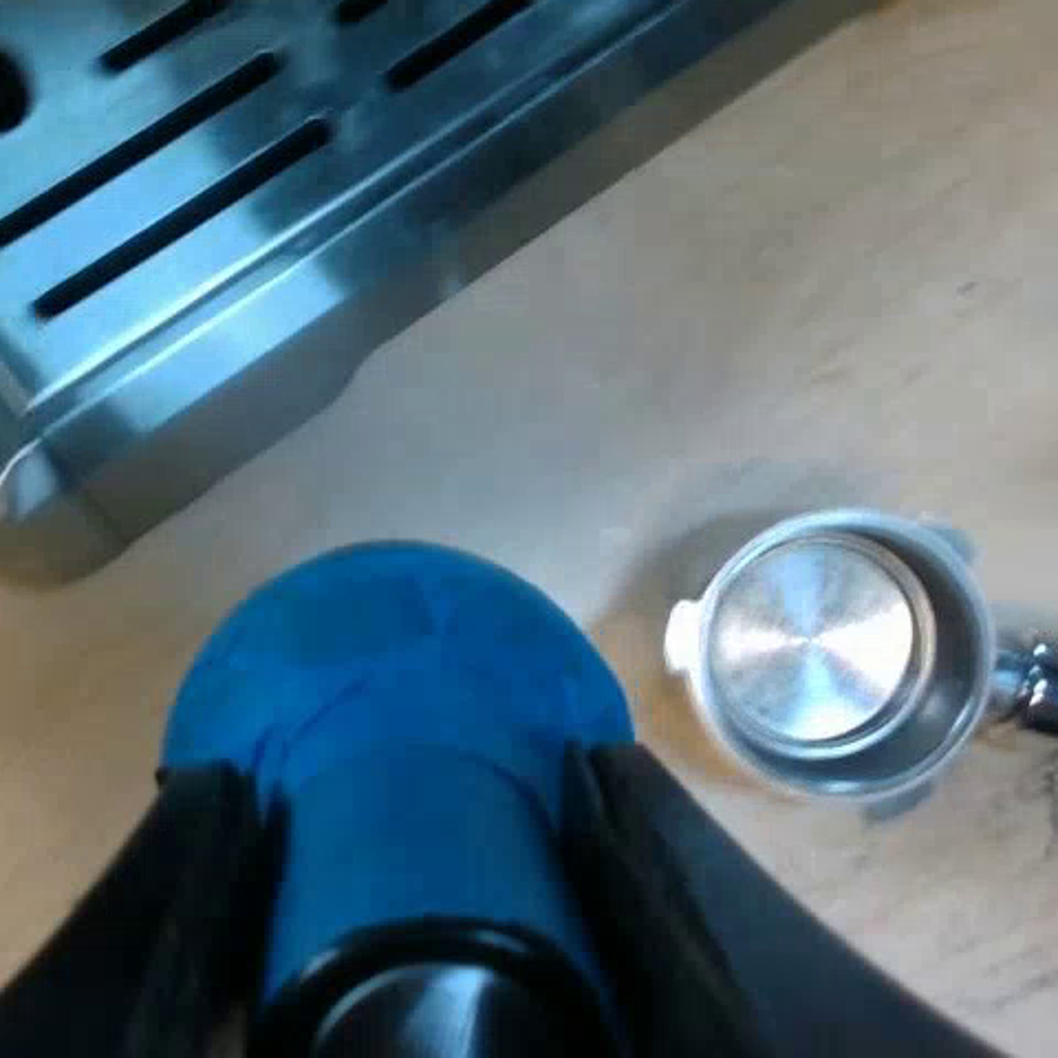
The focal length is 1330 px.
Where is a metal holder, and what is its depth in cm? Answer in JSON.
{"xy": [838, 653], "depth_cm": 28.5}
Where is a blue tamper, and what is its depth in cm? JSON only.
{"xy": [397, 706], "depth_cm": 12.0}
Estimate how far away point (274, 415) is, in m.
0.275
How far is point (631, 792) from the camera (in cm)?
10.5
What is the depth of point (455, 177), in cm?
25.6
